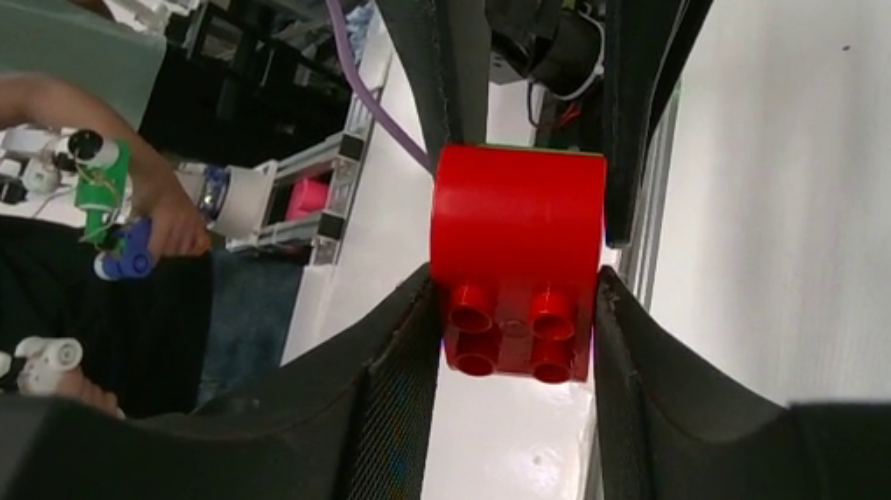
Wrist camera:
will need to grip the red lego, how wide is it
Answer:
31 mm.
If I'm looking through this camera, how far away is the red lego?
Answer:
127 mm.
